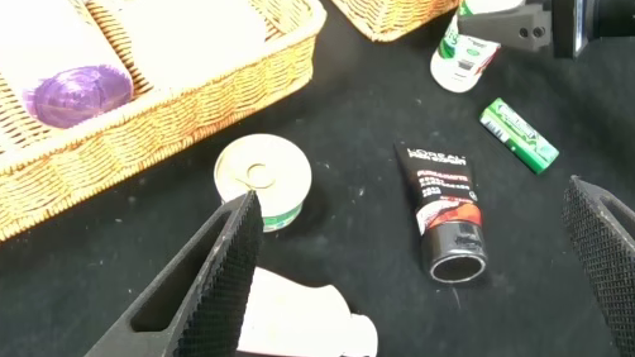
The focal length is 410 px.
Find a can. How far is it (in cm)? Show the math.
Pixel: (262, 163)
Endpoints: (226, 149), (301, 204)
Span in pixels = sqrt((301 - 226)**2 + (204 - 149)**2) = 93 px
Physical span ~ 6.6 cm
Depth = focal length * physical span / span in pixels = 410 * 6.6 / 93 = 29.1 cm
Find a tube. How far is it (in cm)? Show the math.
Pixel: (435, 170)
Endpoints: (417, 216), (476, 202)
Span in pixels = sqrt((476 - 417)**2 + (216 - 202)**2) = 61 px
Physical span ~ 4.8 cm
Depth = focal length * physical span / span in pixels = 410 * 4.8 / 61 = 32.3 cm
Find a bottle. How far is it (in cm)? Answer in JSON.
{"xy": [301, 323], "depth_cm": 25.9}
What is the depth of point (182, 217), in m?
0.29
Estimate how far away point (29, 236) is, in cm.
26.5
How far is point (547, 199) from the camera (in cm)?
39.0
